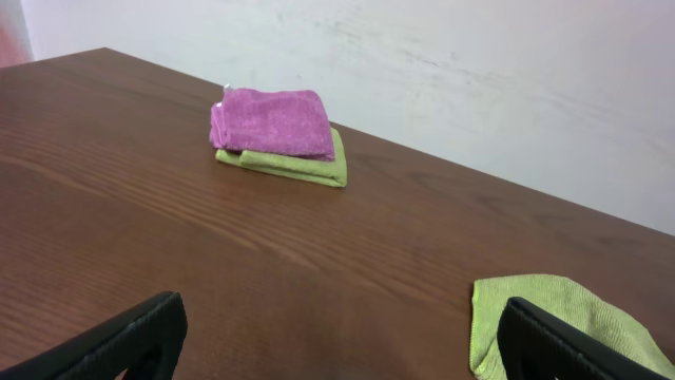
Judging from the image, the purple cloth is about 15.3 centimeters long.
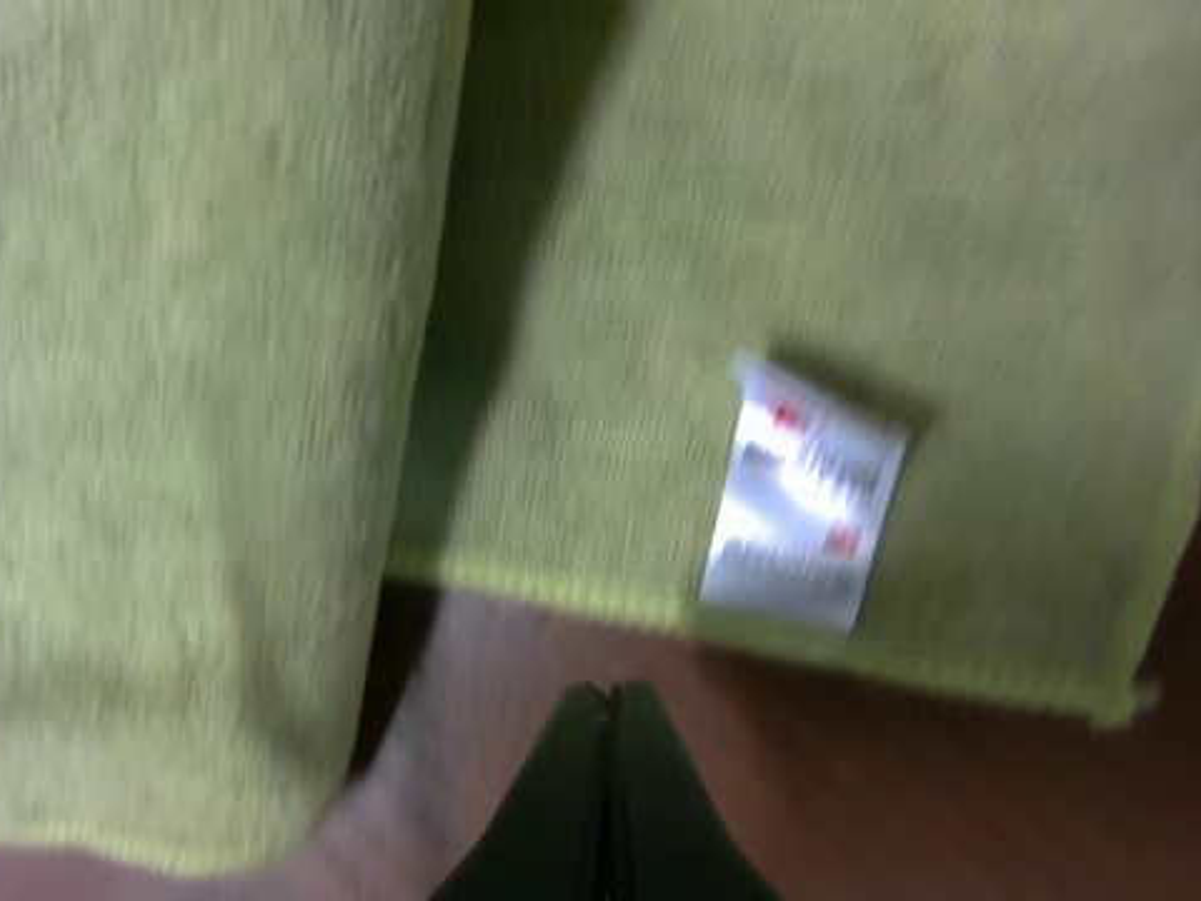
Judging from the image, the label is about 3.1 centimeters long.
